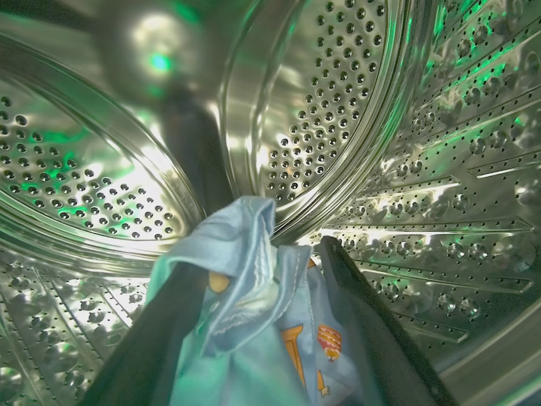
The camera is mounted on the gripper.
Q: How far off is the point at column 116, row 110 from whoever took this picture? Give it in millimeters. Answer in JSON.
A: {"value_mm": 270}
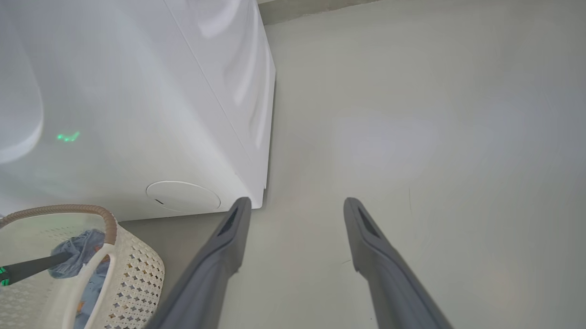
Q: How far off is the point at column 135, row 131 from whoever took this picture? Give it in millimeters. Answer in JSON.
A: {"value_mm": 239}
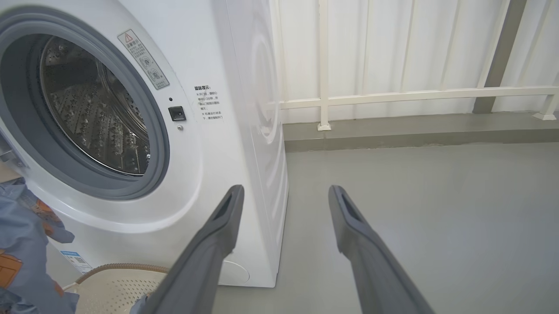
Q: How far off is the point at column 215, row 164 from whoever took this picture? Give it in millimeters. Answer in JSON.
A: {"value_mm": 346}
